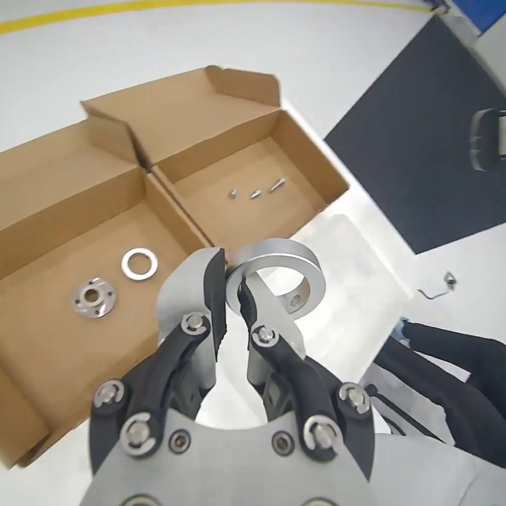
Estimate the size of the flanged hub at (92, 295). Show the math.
Real size ≈ 5.1 cm
Opposite edges: (86, 282), (103, 316)
Size in the image = √((103 − 86)² + (316 − 282)²) = 38 px
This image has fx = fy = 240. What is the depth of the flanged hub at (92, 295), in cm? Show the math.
Distance from the camera = focal length × real size / size in the image = 240 × 5.1 / 38 = 32.2 cm
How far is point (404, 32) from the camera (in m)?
3.162
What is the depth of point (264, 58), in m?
1.816
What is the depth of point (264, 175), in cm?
50.5
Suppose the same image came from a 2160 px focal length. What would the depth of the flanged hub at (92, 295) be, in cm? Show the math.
Distance from the camera = focal length × real size / size in the image = 2160 × 5.1 / 38 = 289.9 cm
